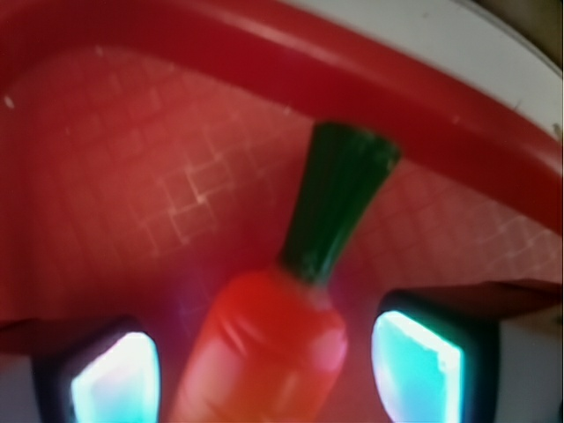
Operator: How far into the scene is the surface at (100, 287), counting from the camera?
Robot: Its depth is about 9.1 cm.
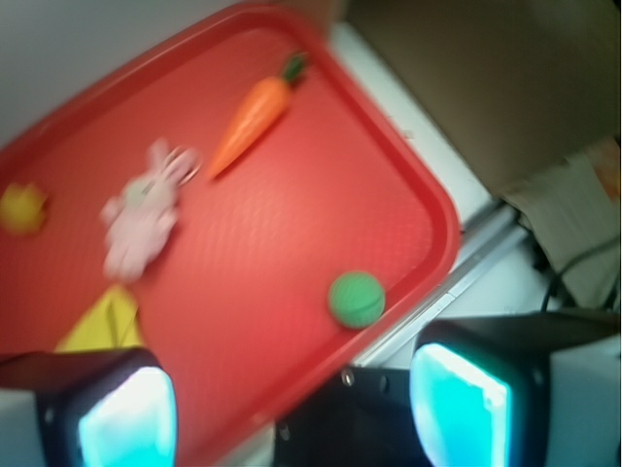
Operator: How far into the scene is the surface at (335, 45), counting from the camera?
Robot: Its depth is about 29.7 cm.
